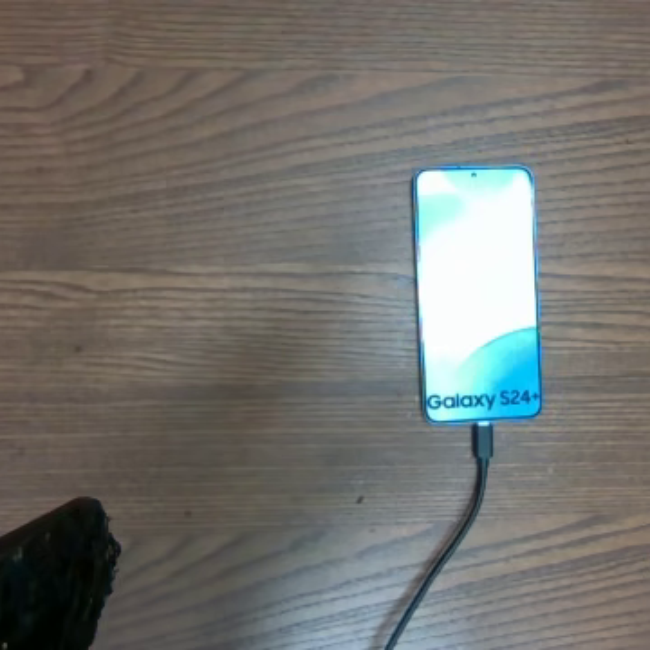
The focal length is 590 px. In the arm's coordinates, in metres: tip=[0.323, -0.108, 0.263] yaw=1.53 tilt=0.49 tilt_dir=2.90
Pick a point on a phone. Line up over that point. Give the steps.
Phone: pixel (475, 219)
Going straight down, the gripper lands at: (349, 391)
Error right in the picture ≈ 0.077 m
Error up in the picture ≈ 0.107 m
Picture right, in the arm's axes = (cos(yaw), sin(yaw)) = (cos(1.53), sin(1.53)) = (0.041, 0.999)
Picture up, in the arm's axes = (-sin(yaw), cos(yaw)) = (-0.999, 0.041)
Move = error right · picture right + error up · picture up = 0.077 · (0.041, 0.999) + 0.107 · (-0.999, 0.041) = (-0.104, 0.081) m
Goal = tip + move = (0.323, -0.108) + (-0.104, 0.081) = (0.219, -0.027) m
Distance to move = √((-0.104)² + 0.081²) = 0.132 m
Lined up already (within 0.02 m)? 0.132 ≥ 0.02, so no
